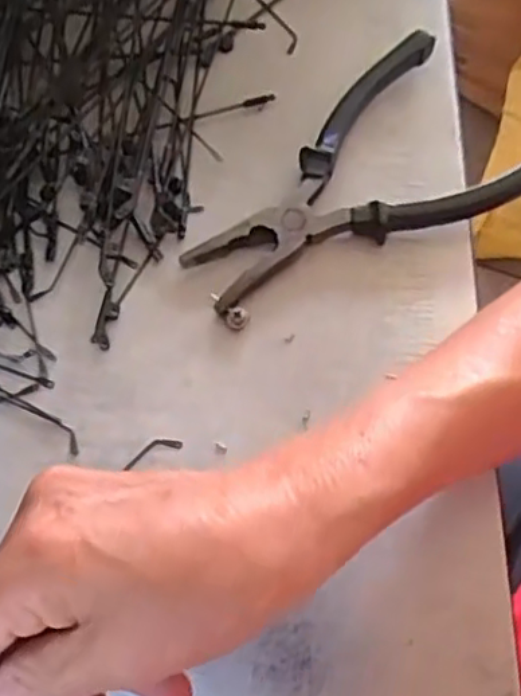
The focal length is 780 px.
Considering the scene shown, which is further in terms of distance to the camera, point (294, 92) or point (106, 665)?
point (294, 92)

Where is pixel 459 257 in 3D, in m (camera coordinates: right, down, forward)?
(0.091, -0.041, 0.372)

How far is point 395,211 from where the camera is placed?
0.365m

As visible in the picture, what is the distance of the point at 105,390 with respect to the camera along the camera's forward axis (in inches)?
13.30

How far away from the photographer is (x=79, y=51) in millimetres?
397

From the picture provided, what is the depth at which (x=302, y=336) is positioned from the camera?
1.156 ft

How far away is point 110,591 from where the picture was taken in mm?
205

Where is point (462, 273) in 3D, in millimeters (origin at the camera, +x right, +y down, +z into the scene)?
(91, -33, 367)

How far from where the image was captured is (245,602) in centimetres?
21.2

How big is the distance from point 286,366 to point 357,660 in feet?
0.408

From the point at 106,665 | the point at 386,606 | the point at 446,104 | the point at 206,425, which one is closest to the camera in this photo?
the point at 106,665

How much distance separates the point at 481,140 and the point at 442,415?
135.4 cm

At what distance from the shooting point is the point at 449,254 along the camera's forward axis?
0.372m

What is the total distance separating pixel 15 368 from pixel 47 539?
0.148 m

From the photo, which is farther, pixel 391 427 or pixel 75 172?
pixel 75 172

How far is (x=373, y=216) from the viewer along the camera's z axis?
36.4 cm

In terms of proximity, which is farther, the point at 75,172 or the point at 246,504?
the point at 75,172

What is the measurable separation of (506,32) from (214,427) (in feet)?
3.862

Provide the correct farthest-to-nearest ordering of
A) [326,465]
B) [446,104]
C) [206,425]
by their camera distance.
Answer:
[446,104] → [206,425] → [326,465]

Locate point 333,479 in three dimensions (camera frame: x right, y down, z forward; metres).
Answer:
(0.021, 0.039, 0.231)

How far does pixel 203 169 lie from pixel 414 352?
0.138 metres

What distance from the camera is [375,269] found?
0.367 metres

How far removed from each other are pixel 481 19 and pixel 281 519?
4.075ft
